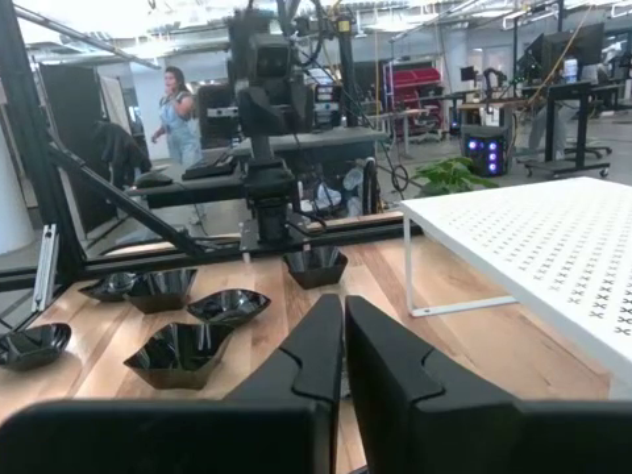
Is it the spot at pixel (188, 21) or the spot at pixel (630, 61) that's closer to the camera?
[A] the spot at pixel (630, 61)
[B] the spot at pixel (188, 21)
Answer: [B] the spot at pixel (188, 21)
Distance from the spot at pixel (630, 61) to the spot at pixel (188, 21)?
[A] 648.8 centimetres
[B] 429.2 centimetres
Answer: [B] 429.2 centimetres
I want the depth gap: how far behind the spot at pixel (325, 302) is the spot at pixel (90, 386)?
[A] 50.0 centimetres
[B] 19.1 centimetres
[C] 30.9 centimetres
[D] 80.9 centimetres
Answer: [C] 30.9 centimetres
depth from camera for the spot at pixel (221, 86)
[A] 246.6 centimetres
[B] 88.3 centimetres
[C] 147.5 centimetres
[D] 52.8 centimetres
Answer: [D] 52.8 centimetres
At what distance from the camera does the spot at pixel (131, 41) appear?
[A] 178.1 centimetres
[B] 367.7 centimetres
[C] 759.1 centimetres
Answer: [B] 367.7 centimetres
